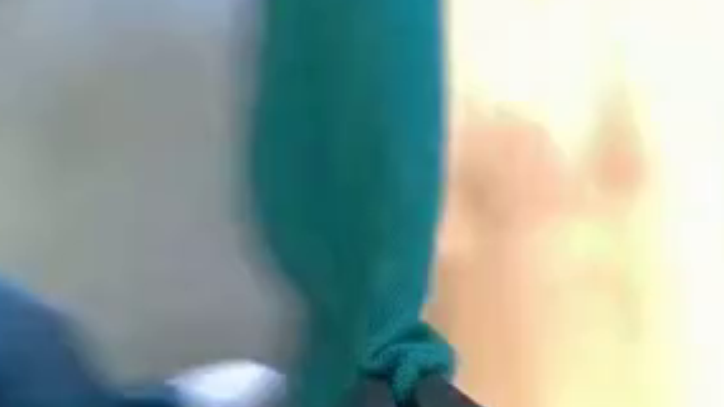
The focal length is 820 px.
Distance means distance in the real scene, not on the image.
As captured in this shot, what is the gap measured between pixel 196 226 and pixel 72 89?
1.781ft

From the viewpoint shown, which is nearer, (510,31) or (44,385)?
(510,31)

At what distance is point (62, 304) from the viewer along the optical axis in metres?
1.581

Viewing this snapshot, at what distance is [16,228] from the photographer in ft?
5.633

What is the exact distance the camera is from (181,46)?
5.929 feet

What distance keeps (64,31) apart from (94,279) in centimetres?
70.3

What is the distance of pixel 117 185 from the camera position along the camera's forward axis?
168.2 centimetres

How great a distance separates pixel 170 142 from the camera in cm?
168.8

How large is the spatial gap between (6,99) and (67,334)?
3.601ft

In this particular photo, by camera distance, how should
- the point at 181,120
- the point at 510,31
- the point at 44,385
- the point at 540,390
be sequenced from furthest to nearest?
1. the point at 181,120
2. the point at 44,385
3. the point at 510,31
4. the point at 540,390

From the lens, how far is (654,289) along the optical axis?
1.577 ft

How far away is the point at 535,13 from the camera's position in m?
0.600

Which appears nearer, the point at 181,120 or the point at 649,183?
the point at 649,183

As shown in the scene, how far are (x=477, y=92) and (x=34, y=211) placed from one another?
138.4 cm

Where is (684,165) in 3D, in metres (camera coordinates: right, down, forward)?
(0.196, -0.022, 0.510)

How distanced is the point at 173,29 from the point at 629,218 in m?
1.510

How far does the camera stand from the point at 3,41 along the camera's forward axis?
6.640ft

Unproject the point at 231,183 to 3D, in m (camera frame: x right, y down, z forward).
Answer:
(-0.253, -0.038, 1.587)

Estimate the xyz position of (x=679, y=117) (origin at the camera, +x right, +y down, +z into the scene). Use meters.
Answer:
(0.198, -0.053, 0.526)

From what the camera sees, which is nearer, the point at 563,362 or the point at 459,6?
the point at 563,362

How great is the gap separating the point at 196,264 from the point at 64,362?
54.4 cm

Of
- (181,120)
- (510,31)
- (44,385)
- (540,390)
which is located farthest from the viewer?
(181,120)

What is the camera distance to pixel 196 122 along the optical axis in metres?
1.690
